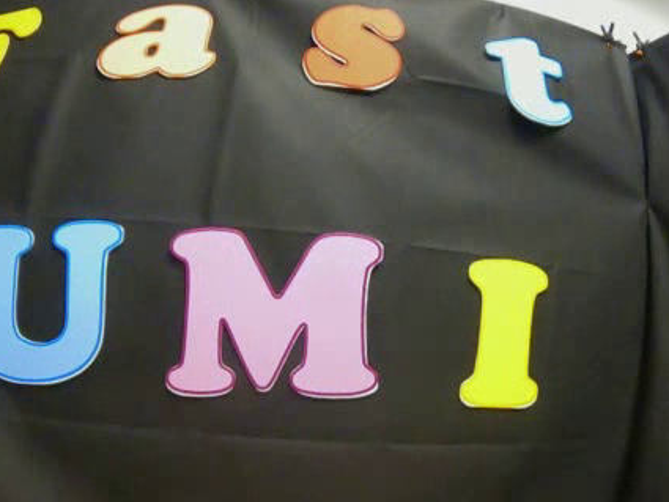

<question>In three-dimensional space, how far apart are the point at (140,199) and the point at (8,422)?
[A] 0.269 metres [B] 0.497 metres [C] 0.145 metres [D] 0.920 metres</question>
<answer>[B]</answer>
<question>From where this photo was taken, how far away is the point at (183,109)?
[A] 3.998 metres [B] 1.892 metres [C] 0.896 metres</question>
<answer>[C]</answer>
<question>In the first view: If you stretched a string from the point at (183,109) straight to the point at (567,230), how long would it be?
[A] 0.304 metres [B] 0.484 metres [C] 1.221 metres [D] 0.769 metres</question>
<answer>[D]</answer>
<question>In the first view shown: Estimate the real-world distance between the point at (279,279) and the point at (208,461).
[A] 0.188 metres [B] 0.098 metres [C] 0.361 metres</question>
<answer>[C]</answer>
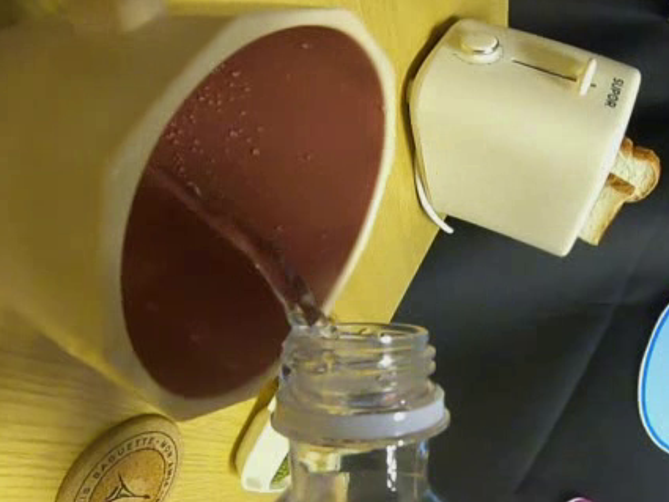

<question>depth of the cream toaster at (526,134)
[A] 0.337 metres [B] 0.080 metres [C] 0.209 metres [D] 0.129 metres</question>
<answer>[A]</answer>
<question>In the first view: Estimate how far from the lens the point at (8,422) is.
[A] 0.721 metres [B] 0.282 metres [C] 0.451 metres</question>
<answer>[A]</answer>
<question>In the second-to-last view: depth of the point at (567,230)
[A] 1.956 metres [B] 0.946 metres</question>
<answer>[B]</answer>
